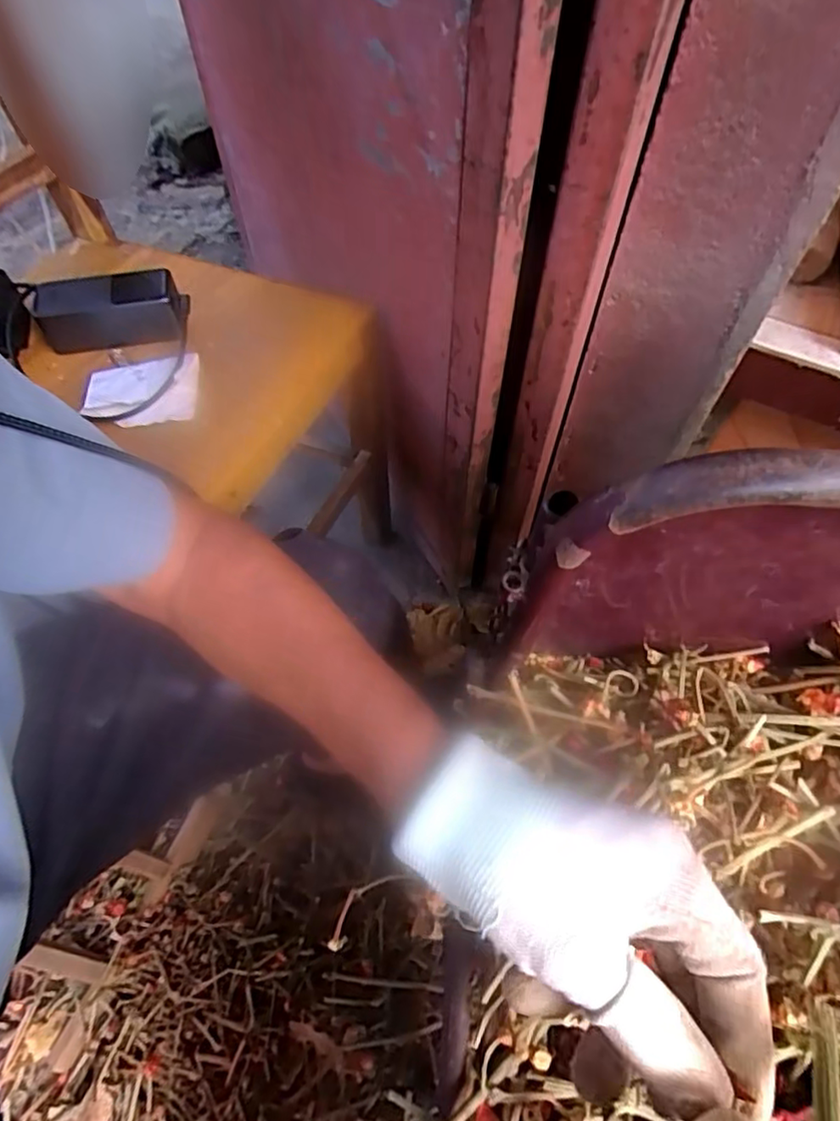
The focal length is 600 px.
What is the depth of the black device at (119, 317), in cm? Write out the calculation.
Edges: (33, 320), (189, 302)
Real size ≈ 15.8 cm
Size in the image = √((189 − 33)² + (320 − 302)²) = 157 px
Distance from the camera = focal length × real size ÷ size in the image = 600 × 15.8 ÷ 157 = 60.4 cm
